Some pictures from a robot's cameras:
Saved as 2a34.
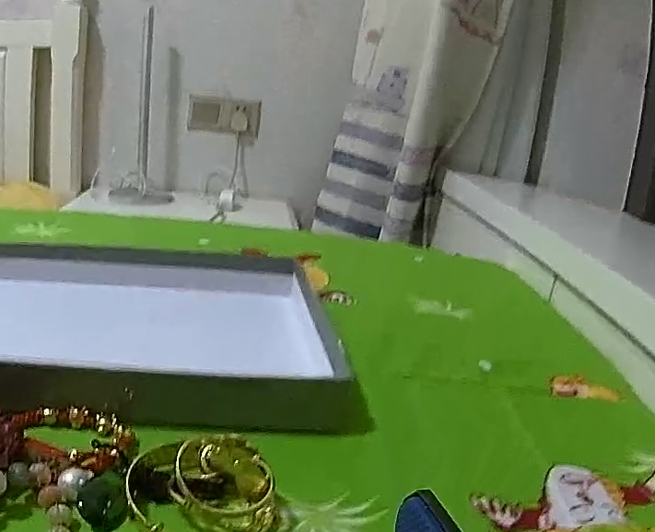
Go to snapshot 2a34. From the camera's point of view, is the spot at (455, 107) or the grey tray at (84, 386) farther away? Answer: The spot at (455, 107)
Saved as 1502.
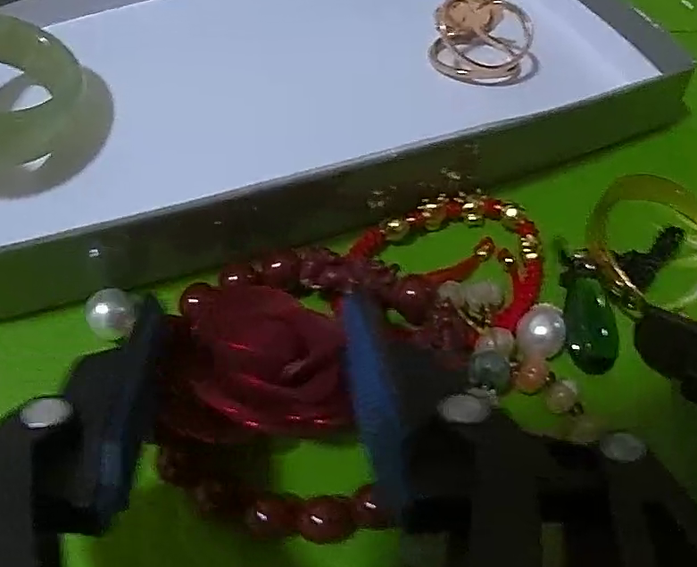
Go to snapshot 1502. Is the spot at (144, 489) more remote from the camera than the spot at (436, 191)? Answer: No
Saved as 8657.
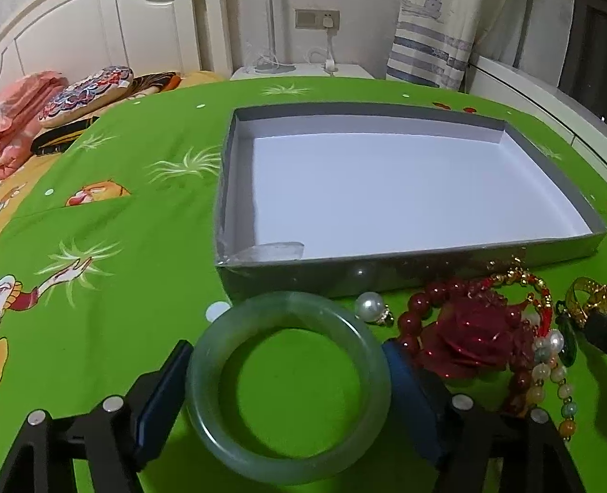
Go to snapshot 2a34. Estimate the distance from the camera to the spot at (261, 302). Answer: 412 mm
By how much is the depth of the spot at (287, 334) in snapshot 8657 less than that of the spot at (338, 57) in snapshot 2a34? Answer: 1233 mm
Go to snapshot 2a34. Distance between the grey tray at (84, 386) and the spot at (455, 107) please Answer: 780 mm
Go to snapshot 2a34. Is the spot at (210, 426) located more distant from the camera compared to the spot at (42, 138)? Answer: No
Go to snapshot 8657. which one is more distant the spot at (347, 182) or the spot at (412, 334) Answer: The spot at (347, 182)
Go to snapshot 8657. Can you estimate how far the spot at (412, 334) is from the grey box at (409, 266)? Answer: 30 mm
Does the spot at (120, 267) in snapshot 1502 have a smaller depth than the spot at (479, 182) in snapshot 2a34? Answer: Yes
